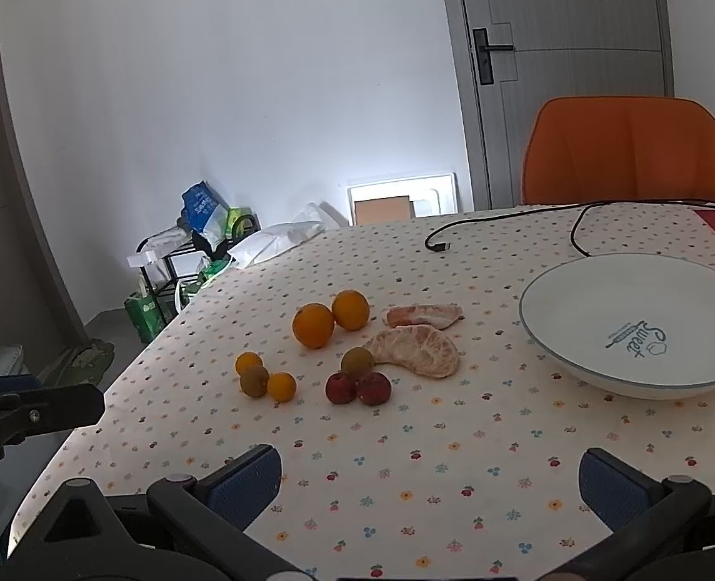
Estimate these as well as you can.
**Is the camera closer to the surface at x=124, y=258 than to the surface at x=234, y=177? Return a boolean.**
false

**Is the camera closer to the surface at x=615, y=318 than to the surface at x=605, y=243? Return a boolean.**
true

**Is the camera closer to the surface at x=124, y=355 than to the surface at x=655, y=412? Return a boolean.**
false

